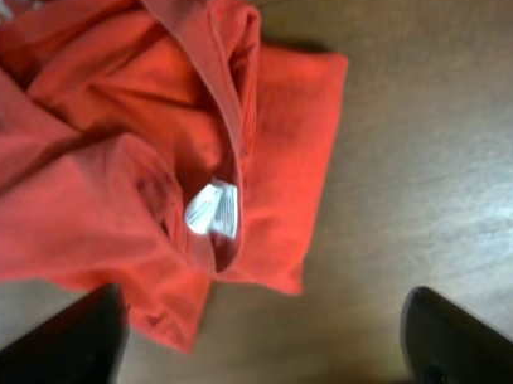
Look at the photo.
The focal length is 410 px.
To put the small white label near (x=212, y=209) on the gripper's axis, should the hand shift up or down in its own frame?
Down.
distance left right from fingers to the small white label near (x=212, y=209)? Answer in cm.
3.1 centimeters left.
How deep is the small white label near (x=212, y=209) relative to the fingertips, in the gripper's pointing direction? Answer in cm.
13.5 centimeters.
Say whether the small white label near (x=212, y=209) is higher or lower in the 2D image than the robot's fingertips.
Higher.
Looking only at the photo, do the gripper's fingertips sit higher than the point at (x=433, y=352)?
Yes.
